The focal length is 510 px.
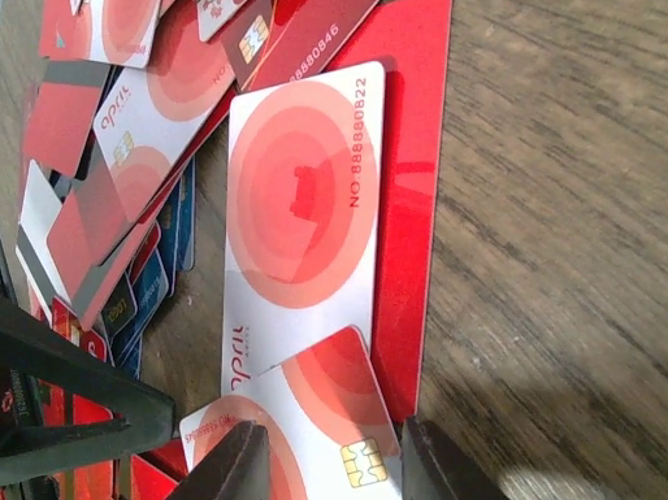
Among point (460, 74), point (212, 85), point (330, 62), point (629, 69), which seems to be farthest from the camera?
point (212, 85)

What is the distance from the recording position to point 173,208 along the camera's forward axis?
0.169 meters

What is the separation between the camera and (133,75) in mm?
179

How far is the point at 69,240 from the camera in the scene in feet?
0.646

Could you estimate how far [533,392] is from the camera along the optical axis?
8.2 centimetres

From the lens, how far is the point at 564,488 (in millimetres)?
78

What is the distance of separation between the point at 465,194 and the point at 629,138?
27 millimetres

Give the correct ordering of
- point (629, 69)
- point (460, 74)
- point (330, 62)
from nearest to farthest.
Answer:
point (629, 69)
point (460, 74)
point (330, 62)

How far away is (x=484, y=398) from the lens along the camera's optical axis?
88 millimetres

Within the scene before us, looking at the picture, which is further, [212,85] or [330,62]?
[212,85]

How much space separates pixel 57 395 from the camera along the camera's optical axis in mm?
244

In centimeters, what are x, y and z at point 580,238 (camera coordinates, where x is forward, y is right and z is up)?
(7.8, 3.8, 0.2)

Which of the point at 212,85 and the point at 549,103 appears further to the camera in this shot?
the point at 212,85

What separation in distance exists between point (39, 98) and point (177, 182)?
135 millimetres

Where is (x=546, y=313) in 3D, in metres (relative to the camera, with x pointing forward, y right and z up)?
(0.082, 0.034, -0.010)

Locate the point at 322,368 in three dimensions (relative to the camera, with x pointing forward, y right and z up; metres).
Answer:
(0.114, -0.003, -0.027)

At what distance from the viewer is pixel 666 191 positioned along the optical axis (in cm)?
7.1

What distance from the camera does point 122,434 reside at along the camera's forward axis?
0.521 ft

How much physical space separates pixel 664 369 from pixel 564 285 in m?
0.018

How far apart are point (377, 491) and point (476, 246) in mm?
54

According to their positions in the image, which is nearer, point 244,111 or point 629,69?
point 629,69

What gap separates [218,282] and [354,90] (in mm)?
71

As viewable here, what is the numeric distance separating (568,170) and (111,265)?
15.1cm
